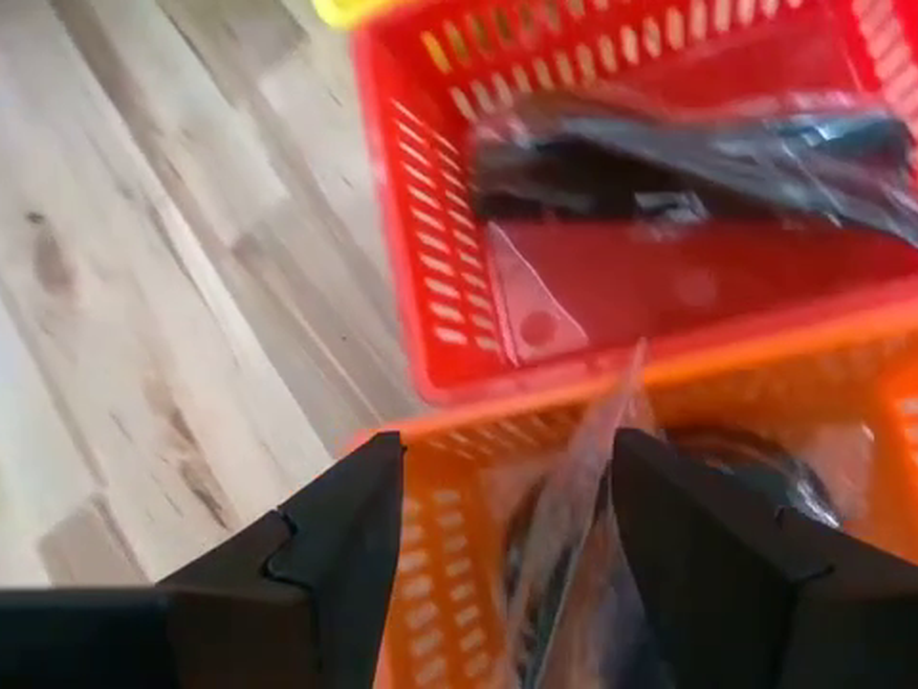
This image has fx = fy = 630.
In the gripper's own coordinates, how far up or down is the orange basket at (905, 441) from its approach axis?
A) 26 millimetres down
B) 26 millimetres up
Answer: A)
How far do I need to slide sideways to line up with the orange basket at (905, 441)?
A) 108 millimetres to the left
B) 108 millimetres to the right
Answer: B)
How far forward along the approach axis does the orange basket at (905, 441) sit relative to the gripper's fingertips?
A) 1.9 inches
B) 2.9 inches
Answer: A)
